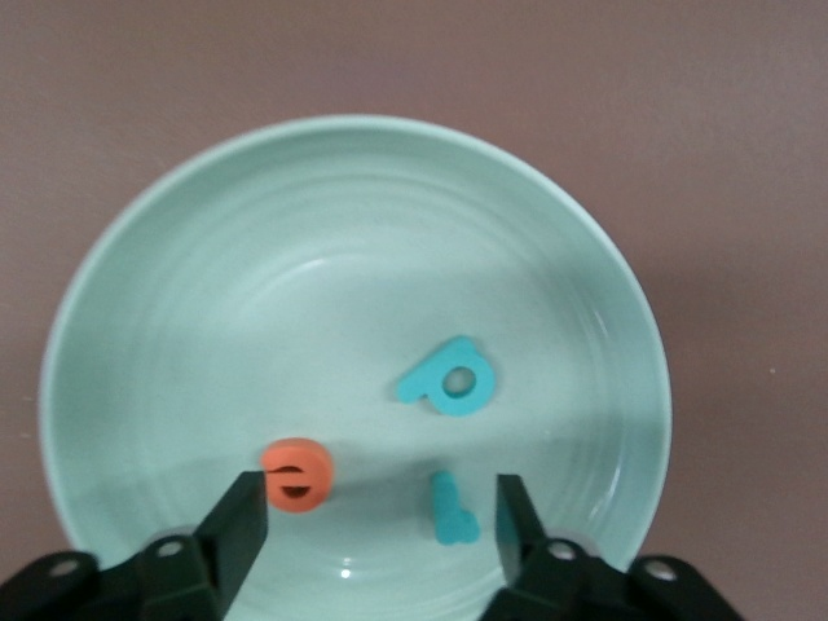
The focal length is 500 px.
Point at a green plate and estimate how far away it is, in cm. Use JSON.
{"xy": [351, 168], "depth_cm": 16.1}
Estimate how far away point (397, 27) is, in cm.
16.7
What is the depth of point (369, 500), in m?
0.19
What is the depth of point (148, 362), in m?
0.17
